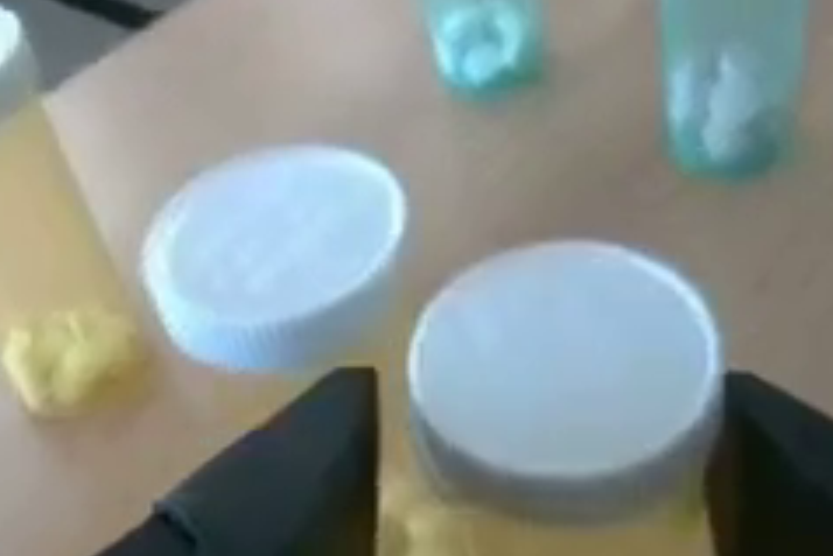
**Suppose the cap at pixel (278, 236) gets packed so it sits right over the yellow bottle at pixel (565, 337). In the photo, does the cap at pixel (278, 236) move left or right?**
right

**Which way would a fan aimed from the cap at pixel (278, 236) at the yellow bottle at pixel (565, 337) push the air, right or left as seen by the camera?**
right

